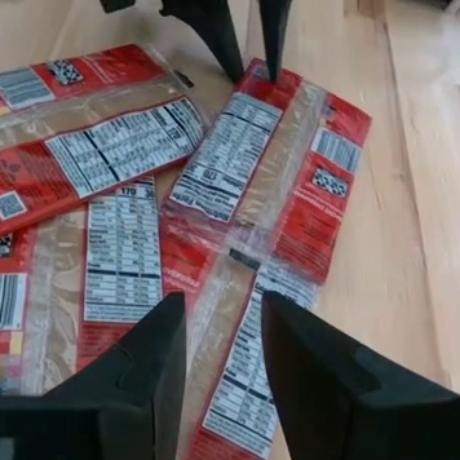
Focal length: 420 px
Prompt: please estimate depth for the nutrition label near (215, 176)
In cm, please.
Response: ~25.3 centimeters

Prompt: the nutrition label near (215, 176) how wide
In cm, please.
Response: ~3.6 centimeters

